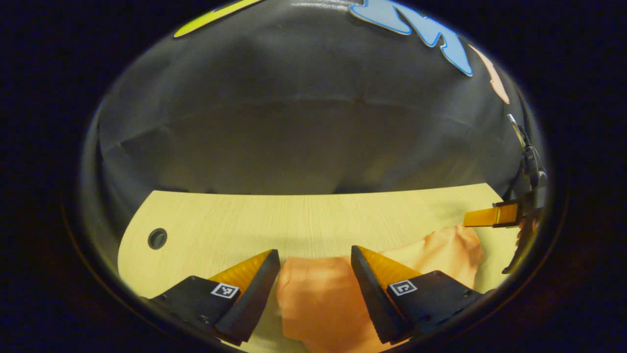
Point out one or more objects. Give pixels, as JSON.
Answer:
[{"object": "flat angular plate", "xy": [196, 299]}]

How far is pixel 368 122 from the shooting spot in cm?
21.1

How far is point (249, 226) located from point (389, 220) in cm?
22.8

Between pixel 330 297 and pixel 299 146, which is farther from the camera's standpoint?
pixel 299 146

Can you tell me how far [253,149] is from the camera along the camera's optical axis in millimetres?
225

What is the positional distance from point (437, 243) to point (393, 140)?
0.22 m

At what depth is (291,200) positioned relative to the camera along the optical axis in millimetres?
272

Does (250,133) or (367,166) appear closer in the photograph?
(250,133)

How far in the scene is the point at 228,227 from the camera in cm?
20.8

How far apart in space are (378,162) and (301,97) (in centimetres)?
17.6

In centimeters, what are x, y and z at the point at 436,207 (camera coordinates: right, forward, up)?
(26.6, 25.9, -6.6)

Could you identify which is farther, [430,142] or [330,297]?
[430,142]

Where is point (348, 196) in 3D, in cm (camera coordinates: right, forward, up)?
(6.5, 28.8, -3.3)

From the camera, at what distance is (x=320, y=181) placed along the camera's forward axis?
277 mm

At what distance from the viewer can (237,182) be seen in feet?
0.86

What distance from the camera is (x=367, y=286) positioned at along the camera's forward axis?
8.0 centimetres

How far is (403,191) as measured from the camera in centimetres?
30.3

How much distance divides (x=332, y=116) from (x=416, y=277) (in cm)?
22.4
